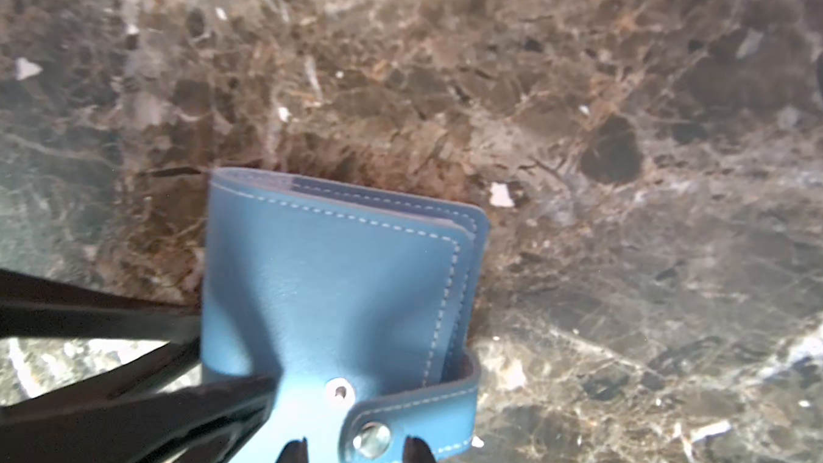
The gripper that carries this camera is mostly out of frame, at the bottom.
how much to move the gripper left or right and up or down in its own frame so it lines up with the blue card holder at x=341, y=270 0.001 m to the left, 0.029 m up
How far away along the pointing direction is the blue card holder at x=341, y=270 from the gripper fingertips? 0.031 m
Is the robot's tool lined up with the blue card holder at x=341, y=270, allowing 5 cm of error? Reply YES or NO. YES
